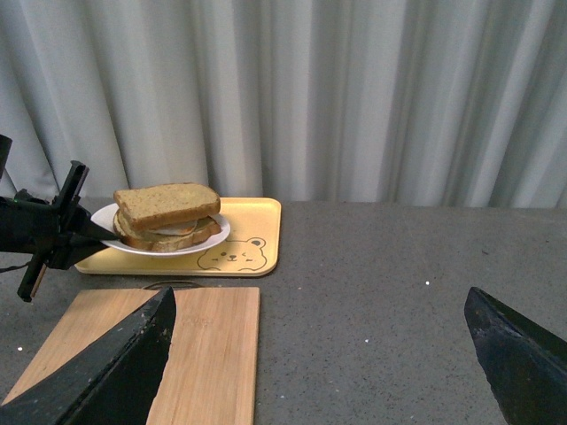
[request] depth from camera for the plate seen at (208,243)
[reply] 20.2 inches.
[request] Can you tell me which is farther away, the spot at (314,204) or the spot at (516,363)?
[reply] The spot at (314,204).
[request] What distance is the grey curtain seen at (355,98) from the camera at?
[reply] 25.6 inches.
[request] Straight-line distance, the grey curtain seen at (355,98) to the plate seen at (208,243)?
[reply] 14.9 inches.
[request] If I'm looking through this camera, how far away is the spot at (174,203)?
[reply] 20.1 inches.
[request] How far apart, point to point, are the spot at (174,203) and the spot at (314,204)?
[reply] 12.2 inches.
